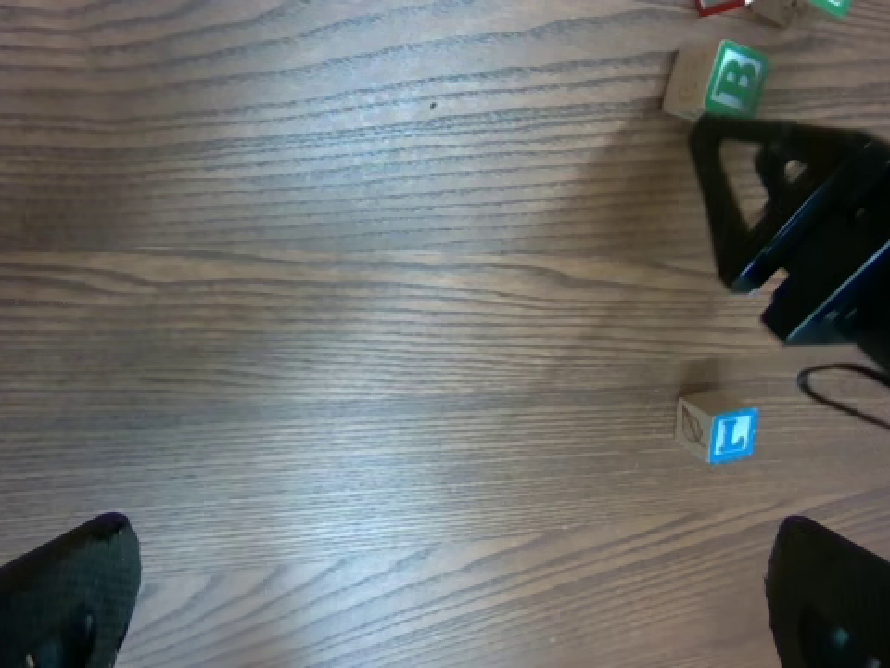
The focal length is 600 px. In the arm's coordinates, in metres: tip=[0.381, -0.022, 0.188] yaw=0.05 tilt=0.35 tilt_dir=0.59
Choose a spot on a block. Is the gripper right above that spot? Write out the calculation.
Block: at (714, 418)
Going straight down, the gripper lands at: (314, 295)
Offset right in the picture ≈ 0.208 m
Offset up in the picture ≈ -0.073 m
Picture right, in the arm's axes = (cos(yaw), sin(yaw)) = (cos(0.05), sin(0.05)) = (0.999, 0.050)
Picture up, in the arm's axes = (-sin(yaw), cos(yaw)) = (-0.050, 0.999)
Move = offset right · picture right + offset up · picture up = 0.208 · (0.999, 0.050) + (-0.073) · (-0.050, 0.999) = (0.211, -0.063) m
Goal = tip + move = (0.381, -0.022) + (0.211, -0.063) = (0.592, -0.085) m
Length of the move = √(0.211² + (-0.063)²) = 0.220 m
Lined up (within 0.02 m)? 0.220 ≥ 0.02, so no
